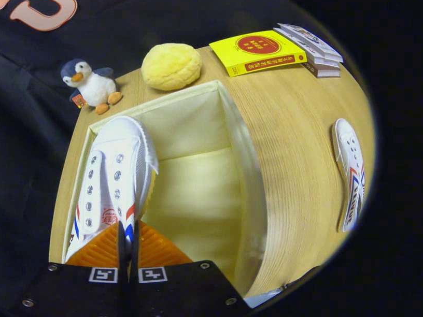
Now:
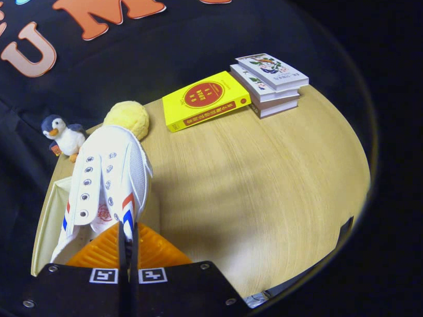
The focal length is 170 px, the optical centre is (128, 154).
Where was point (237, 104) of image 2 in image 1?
[296, 59]
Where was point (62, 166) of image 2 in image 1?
[85, 121]
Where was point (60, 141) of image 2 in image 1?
[85, 89]
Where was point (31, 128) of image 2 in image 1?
[45, 86]
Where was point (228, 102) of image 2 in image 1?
[288, 55]
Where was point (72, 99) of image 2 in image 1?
[95, 49]
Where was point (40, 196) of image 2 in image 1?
[57, 161]
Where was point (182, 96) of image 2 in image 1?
[235, 43]
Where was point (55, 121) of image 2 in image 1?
[78, 64]
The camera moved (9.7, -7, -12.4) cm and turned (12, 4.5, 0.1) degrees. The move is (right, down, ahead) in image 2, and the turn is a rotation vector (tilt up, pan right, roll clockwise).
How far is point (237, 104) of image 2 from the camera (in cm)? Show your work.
Same point in image 1: (296, 59)
Lens distortion: too large to triangulate
Estimated depth ≈ 39.1 cm
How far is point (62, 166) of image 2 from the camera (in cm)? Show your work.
Same point in image 1: (85, 121)
Lens distortion: too large to triangulate
Estimated depth ≈ 72.7 cm
